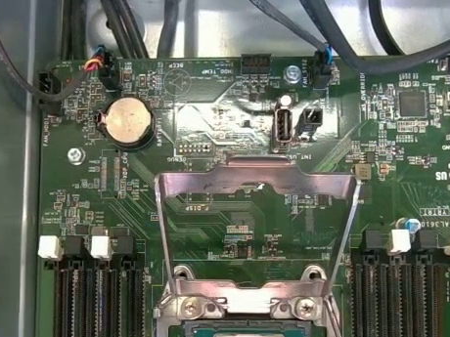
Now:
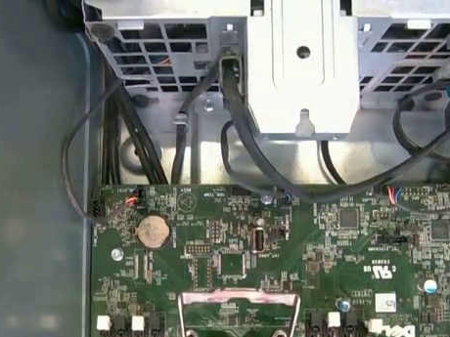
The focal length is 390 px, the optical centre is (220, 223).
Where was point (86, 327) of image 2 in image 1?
[29, 262]
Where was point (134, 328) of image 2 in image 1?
[95, 254]
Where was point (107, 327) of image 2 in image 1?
[55, 255]
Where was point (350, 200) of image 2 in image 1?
[414, 78]
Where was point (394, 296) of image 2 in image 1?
out of view
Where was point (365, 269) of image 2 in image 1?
[438, 176]
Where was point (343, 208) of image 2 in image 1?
[404, 89]
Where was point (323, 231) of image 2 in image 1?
[375, 122]
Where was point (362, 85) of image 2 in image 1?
out of view
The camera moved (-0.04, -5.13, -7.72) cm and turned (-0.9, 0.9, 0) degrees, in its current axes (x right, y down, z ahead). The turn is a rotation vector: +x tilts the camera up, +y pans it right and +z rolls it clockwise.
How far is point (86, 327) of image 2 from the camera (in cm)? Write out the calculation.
Same point in image 1: (29, 262)
Lens distortion: small
Corrected for the turn = (29, 262) rotated by (0.9, -0.9, 0) degrees = (22, 256)
Parallax in y = 256 - 327 = -71 px
Pixels from centre = 256 - 223 = 33 px
Depth = (focal length * move down - pixels from centre * move ahead) / parallax = (390 * (-5.13) - 33 * (-7.72)) / (-71) = (-2000.7 - (-254.76)) / (-71) = -1745.94 / (-71) = 24.6 cm
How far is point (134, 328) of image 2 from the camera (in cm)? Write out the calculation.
Same point in image 1: (95, 254)
Lens distortion: small
Corrected for the turn = (95, 254) rotated by (0.9, -0.9, 0) degrees = (88, 248)
Parallax in y = 248 - 328 = -80 px
Pixels from centre = 248 - 223 = 25 px
Depth = (focal length * move down - pixels from centre * move ahead) / parallax = (390 * (-5.13) - 25 * (-7.72)) / (-80) = (-2000.7 - (-193)) / (-80) = -1807.7 / (-80) = 22.6 cm
